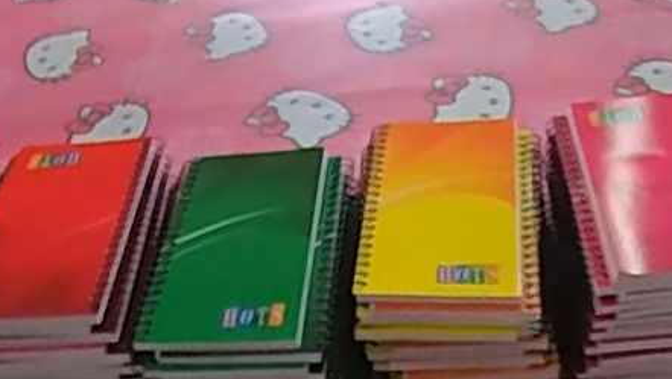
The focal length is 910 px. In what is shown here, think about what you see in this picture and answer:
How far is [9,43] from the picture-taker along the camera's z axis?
0.935 metres

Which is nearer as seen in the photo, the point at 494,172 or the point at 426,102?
the point at 494,172

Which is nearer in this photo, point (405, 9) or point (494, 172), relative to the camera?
point (494, 172)

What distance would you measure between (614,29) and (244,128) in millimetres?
355

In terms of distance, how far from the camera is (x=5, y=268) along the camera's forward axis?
47.5 cm

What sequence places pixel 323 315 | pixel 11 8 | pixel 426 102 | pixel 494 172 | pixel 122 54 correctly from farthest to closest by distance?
pixel 11 8 → pixel 122 54 → pixel 426 102 → pixel 494 172 → pixel 323 315

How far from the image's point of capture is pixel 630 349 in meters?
0.458

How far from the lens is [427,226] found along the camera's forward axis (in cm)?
47.1

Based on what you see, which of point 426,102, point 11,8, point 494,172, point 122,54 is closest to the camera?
point 494,172

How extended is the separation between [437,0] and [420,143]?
422 mm

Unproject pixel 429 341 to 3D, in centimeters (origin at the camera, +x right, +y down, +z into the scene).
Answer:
(4.7, 7.7, 46.0)

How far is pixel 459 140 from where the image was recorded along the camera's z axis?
1.688 feet

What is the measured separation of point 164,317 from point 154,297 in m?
0.016

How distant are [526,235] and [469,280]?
1.82 inches

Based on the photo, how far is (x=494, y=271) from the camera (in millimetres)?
444

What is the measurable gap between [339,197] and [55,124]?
41.7 cm

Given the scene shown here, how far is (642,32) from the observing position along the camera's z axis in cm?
82.1

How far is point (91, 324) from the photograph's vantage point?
449 mm

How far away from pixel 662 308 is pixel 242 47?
1.766ft

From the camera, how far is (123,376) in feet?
1.519

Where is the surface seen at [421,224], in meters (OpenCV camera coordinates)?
(0.045, 0.018, 0.471)

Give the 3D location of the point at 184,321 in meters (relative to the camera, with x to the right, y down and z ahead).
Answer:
(-0.073, 0.064, 0.446)
